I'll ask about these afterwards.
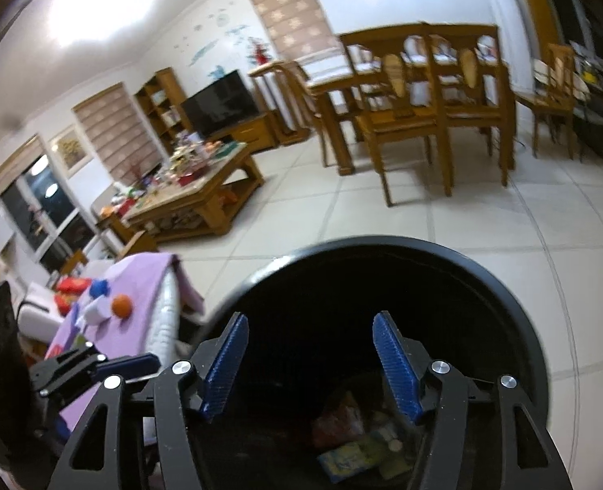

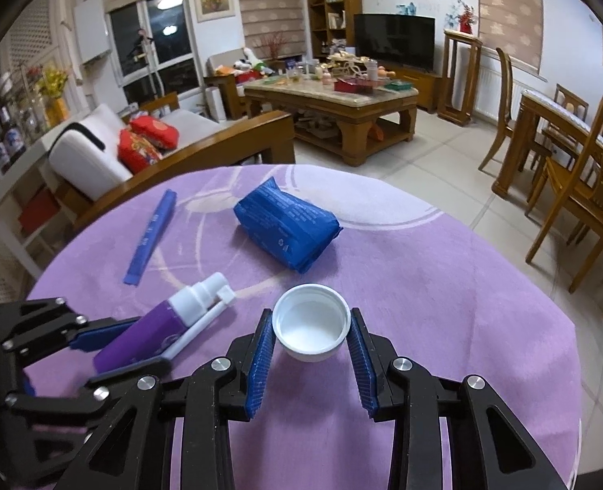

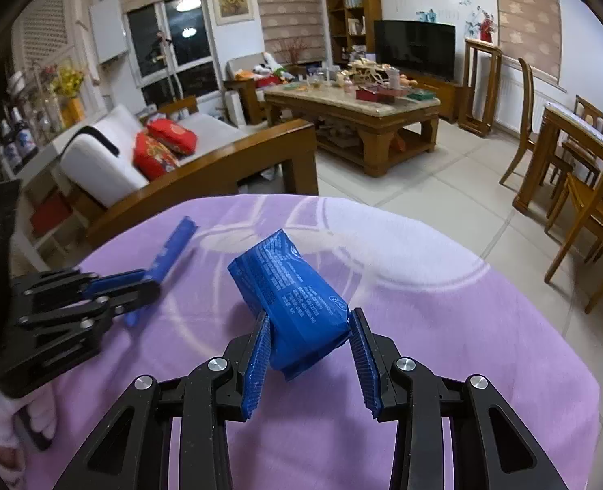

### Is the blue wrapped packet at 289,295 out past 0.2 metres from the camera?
nope

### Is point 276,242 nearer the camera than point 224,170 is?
yep

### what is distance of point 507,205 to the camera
Roughly 1.27 metres from the viewpoint.

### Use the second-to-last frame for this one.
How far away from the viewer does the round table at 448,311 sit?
It's 0.13 metres away.

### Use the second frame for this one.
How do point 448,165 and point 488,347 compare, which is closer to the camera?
It looks like point 488,347 is nearer.

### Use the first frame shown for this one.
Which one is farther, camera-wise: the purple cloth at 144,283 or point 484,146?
Looks like point 484,146.

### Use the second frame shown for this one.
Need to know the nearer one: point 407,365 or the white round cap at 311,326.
Point 407,365 is nearer the lens.

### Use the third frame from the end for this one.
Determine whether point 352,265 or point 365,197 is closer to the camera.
Point 352,265 is the nearer one.

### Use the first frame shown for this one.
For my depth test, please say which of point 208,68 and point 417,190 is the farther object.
point 208,68

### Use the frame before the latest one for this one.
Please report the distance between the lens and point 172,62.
Somewhere near 2.34 metres.

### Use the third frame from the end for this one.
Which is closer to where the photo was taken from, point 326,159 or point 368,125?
The nearer one is point 368,125.

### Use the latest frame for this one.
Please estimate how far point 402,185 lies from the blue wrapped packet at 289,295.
Roughly 1.58 metres.

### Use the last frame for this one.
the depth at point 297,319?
Point 297,319 sits about 0.10 metres away.

